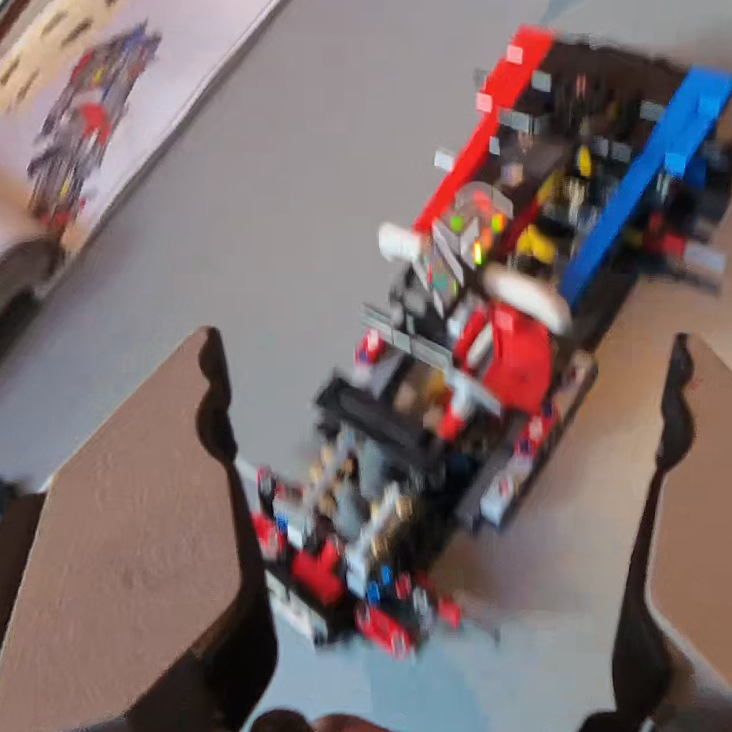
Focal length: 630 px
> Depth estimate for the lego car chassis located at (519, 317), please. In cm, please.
20.0
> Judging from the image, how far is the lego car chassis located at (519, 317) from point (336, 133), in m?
0.190
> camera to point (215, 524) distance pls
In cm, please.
8.5
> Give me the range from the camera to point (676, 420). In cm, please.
9.7
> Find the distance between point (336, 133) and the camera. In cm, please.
34.4
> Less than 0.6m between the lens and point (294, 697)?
yes
